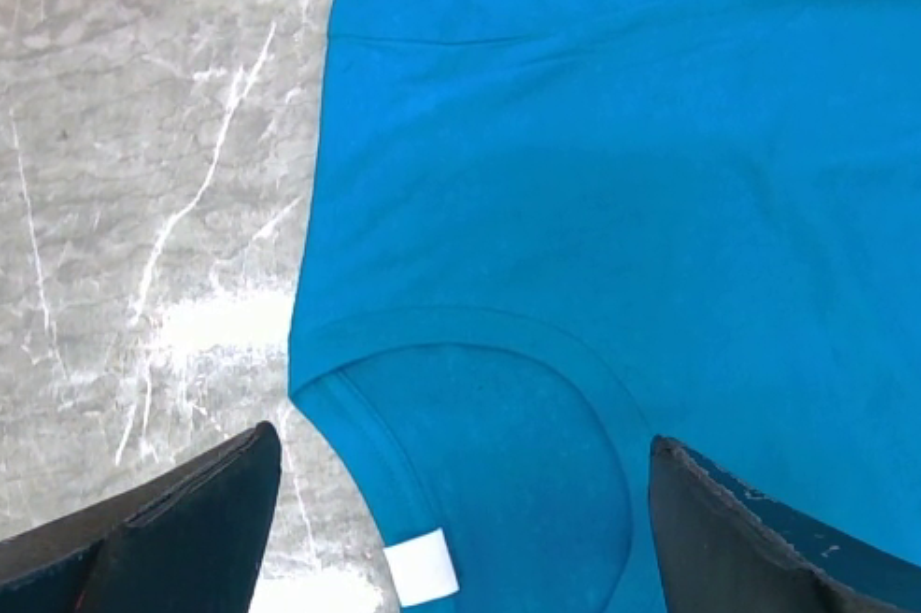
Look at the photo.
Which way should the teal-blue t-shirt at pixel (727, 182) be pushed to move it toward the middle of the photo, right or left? Left.
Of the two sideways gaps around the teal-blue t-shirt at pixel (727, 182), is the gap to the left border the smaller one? No.
